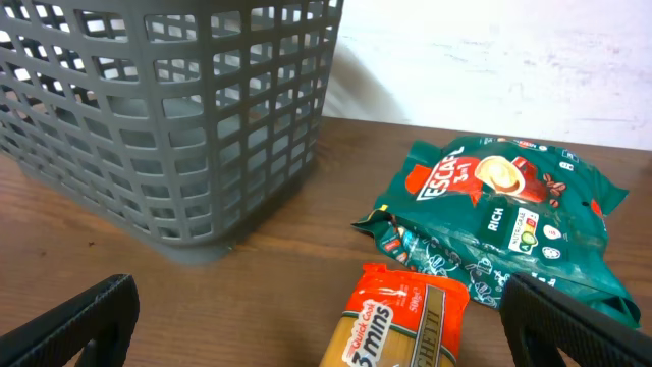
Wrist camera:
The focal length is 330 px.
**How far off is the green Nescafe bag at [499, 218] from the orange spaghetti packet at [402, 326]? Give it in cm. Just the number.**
13.0

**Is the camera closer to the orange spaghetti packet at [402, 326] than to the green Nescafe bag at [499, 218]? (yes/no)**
Yes.

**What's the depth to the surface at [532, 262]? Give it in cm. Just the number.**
25.7

